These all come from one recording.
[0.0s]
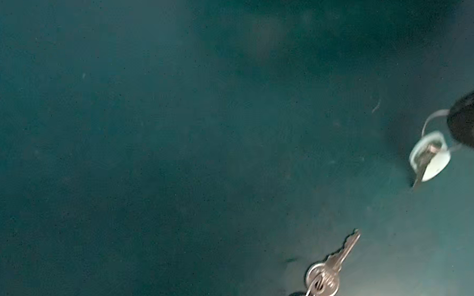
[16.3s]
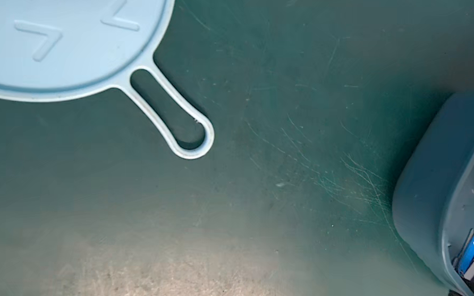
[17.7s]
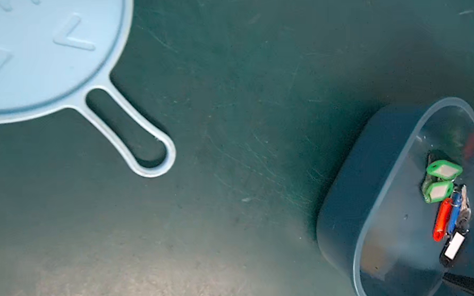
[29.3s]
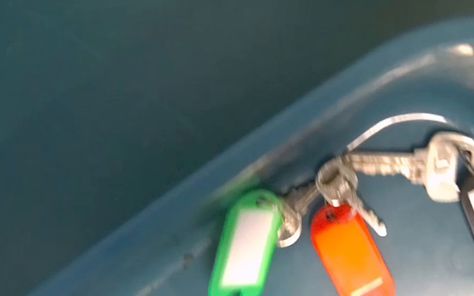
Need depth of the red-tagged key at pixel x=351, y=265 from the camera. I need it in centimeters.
13.0 cm or so.
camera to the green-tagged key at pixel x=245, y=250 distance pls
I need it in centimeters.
Around 13.4 cm.
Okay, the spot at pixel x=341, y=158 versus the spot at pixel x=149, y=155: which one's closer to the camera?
The spot at pixel x=341, y=158 is in front.
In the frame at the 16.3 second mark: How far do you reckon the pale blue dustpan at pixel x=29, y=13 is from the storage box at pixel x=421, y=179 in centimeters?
roughly 24.6 cm
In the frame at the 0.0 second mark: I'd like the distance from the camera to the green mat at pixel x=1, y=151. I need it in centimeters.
I'd estimate 19.3 cm.
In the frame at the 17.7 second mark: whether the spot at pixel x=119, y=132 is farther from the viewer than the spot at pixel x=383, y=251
nope
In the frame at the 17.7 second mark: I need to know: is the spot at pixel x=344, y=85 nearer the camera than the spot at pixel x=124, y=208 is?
nope
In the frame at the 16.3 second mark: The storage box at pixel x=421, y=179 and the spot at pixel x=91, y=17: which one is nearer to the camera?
The closer one is the spot at pixel x=91, y=17.
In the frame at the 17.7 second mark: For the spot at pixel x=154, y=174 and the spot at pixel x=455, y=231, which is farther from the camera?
It would be the spot at pixel x=455, y=231.
